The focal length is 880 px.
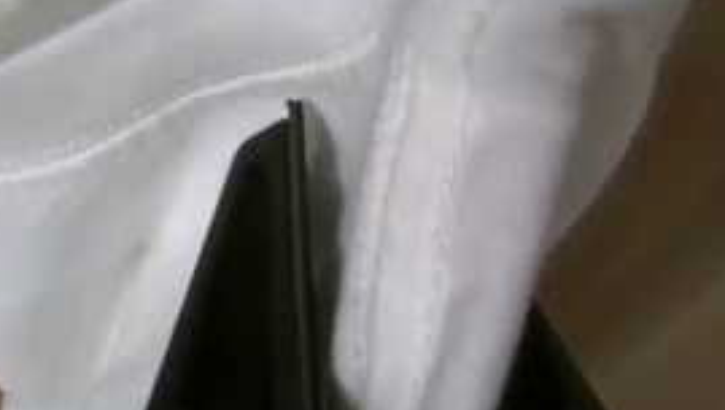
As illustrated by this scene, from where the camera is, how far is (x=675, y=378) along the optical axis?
88.6 cm

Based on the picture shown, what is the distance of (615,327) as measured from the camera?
0.94 metres

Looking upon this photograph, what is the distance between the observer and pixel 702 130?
2.607 feet

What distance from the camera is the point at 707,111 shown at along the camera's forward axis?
30.68 inches

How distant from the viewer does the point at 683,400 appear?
2.968 feet
